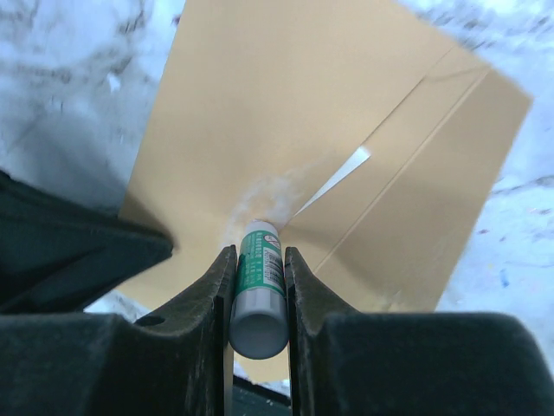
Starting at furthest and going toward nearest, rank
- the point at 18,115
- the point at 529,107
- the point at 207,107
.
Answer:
the point at 18,115
the point at 207,107
the point at 529,107

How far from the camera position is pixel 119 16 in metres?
0.144

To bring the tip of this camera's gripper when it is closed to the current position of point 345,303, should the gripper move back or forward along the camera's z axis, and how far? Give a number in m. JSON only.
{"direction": "back", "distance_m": 0.065}

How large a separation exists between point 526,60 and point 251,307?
0.126 metres

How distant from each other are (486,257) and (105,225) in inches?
7.21

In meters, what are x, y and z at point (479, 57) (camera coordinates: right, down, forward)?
(0.072, -0.055, 0.120)

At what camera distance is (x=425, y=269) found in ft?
0.543

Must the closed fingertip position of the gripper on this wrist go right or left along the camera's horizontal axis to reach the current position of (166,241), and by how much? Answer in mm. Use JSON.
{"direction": "left", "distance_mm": 57}

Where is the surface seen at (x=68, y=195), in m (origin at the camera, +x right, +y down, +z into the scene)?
(-0.126, -0.009, 0.200)

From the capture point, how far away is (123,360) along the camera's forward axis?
3.4 cm

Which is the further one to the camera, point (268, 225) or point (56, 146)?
point (56, 146)

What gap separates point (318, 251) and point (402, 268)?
42 mm

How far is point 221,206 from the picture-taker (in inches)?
6.86

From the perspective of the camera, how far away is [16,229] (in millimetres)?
144

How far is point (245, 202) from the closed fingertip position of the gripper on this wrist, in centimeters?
3.3

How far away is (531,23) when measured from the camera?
0.369ft

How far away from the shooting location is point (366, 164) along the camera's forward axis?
0.485 feet

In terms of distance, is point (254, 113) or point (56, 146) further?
point (56, 146)

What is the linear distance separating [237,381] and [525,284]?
145 mm

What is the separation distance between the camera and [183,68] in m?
0.147

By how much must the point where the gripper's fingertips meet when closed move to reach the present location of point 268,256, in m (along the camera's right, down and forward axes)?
(0.002, -0.002, -0.017)

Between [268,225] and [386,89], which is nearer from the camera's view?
[386,89]

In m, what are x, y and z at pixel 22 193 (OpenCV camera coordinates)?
(-0.116, -0.008, 0.151)

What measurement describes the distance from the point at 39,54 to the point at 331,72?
0.463ft

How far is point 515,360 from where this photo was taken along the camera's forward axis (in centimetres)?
3.2

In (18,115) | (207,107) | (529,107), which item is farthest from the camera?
(18,115)

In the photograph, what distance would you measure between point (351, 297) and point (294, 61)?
0.122 m
